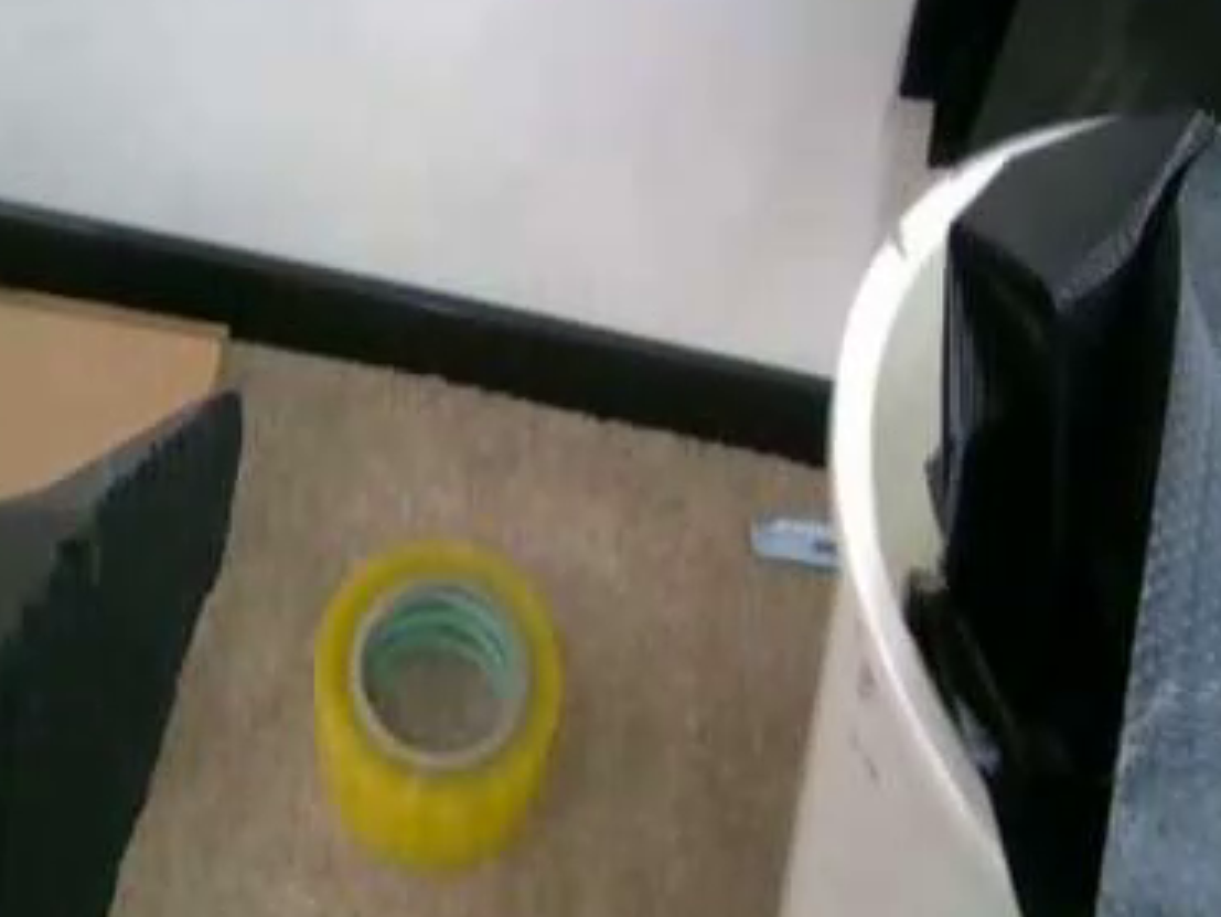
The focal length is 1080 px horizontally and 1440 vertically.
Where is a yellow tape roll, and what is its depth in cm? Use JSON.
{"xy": [421, 809], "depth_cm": 49.8}
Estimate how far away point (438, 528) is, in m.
0.632
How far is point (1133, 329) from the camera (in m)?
0.104
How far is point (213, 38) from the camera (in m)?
0.580
